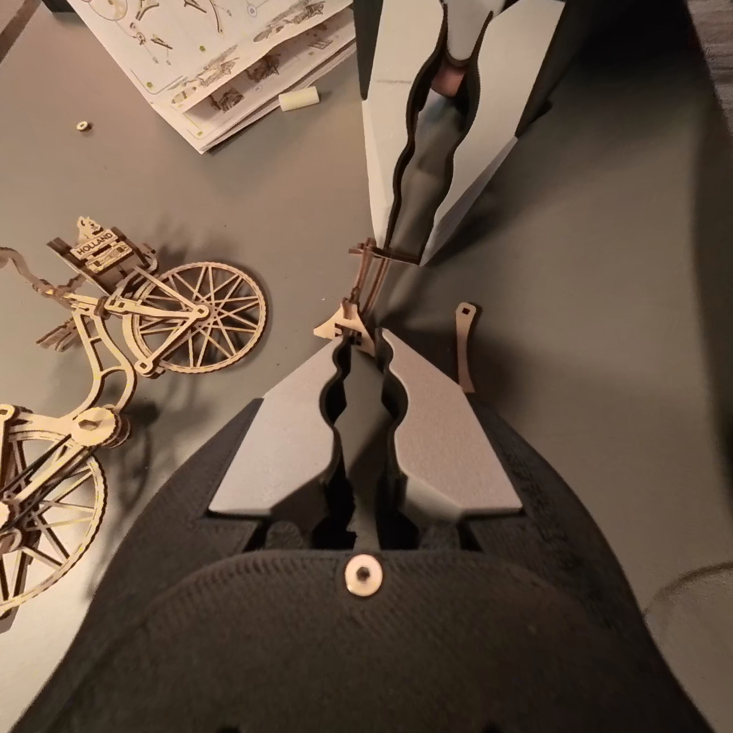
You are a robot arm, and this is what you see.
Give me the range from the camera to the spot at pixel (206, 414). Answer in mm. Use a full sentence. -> The camera is separated from the spot at pixel (206, 414) by 159 mm.
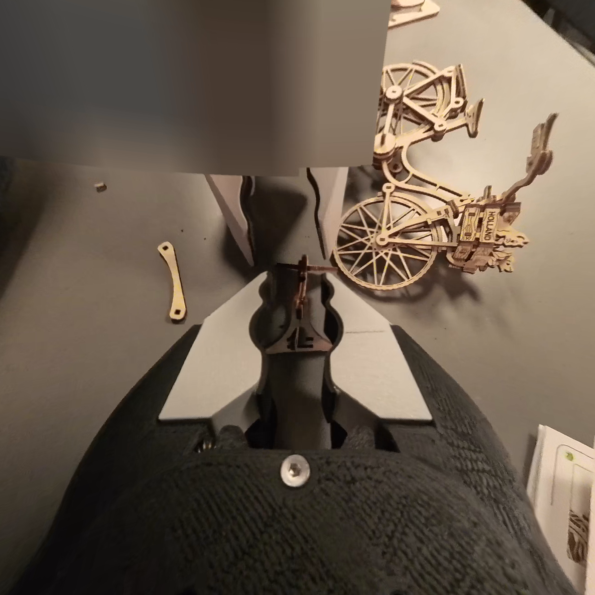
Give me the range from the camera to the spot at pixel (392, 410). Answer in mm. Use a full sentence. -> The camera is separated from the spot at pixel (392, 410) by 65 mm.
